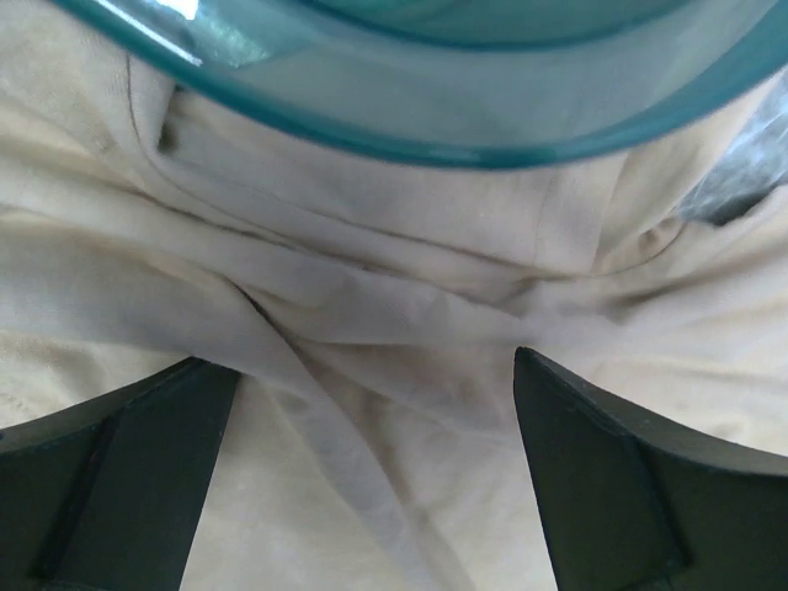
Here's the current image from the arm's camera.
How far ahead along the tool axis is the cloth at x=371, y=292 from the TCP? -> approx. 16 mm
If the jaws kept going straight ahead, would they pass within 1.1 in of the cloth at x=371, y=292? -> yes
